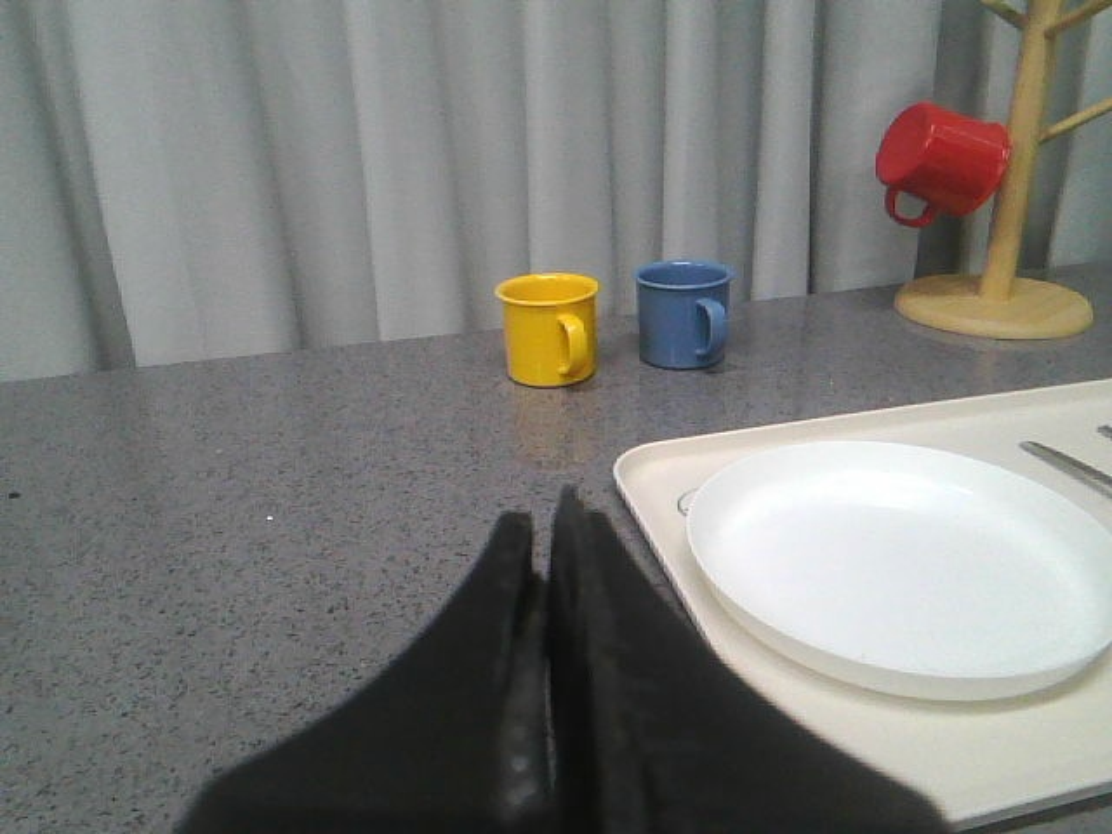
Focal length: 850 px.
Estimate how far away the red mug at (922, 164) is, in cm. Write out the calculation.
Actual span ≈ 9.9 cm
Edge pixels: (879, 151), (997, 188)
Span in pixels = √((997 - 879)² + (188 - 151)²) = 124 px
Depth = focal length · actual span / span in pixels = 850 · 9.9 / 124 = 67.9 cm
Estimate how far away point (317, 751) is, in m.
0.063
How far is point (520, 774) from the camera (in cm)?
6.6
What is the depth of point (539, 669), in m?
0.092
